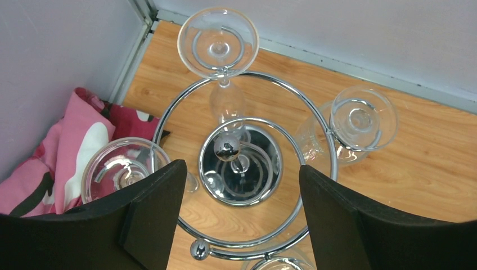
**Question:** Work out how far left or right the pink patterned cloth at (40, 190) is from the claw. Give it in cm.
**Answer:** Left 27.8 cm.

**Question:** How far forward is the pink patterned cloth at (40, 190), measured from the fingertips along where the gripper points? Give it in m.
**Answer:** 0.068 m.

